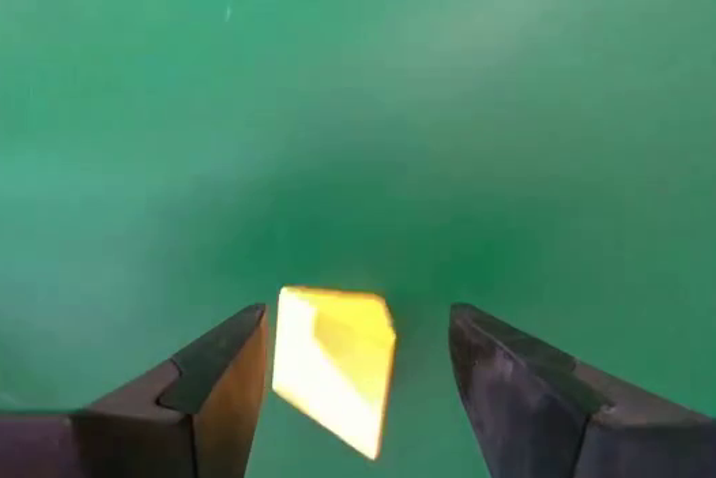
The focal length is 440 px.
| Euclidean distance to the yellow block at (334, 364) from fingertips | 1.2 centimetres. |
